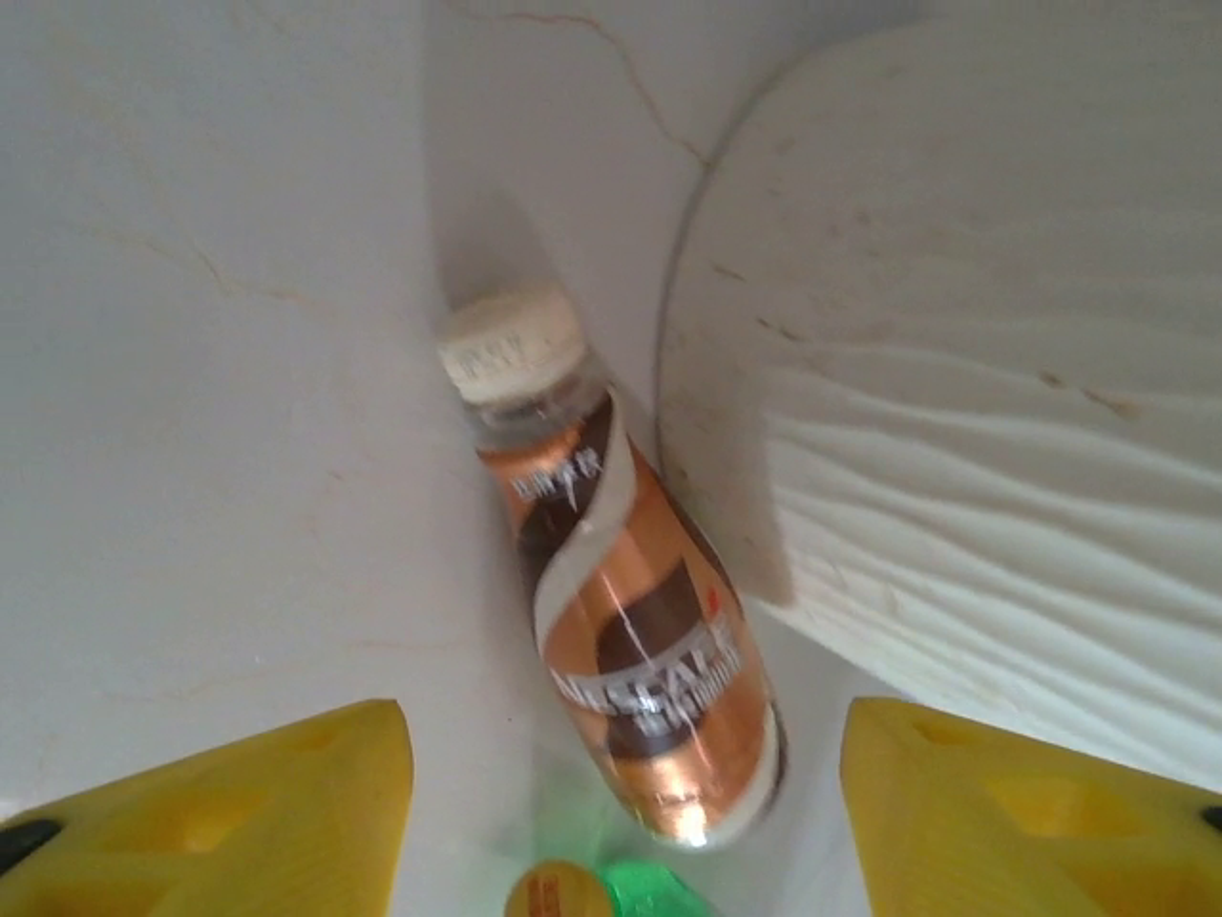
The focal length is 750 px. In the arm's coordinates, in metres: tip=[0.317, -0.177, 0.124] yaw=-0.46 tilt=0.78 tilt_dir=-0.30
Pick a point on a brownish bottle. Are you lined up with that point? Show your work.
Brownish bottle: at (623, 629)
Going straight down, the gripper lands at: (289, 508)
Offset right in the picture ≈ 0.057 m
Offset up in the picture ≈ -0.036 m
Picture right, in the arm's axes = (cos(yaw), sin(yaw)) = (cos(-0.46), sin(-0.46)) = (0.896, -0.444)
Picture up, in the arm's axes = (-sin(yaw), cos(yaw)) = (0.444, 0.896)
Move = offset right * picture right + offset up * picture up = 0.057 * (0.896, -0.444) + (-0.036) * (0.444, 0.896) = (0.035, -0.058) m
Goal = tip + move = (0.317, -0.177) + (0.035, -0.058) = (0.352, -0.235) m
Length of the move = sqrt(0.035^2 + (-0.058)^2) = 0.068 m
Lined up (within 0.02 m)? 0.068 >= 0.02, so no
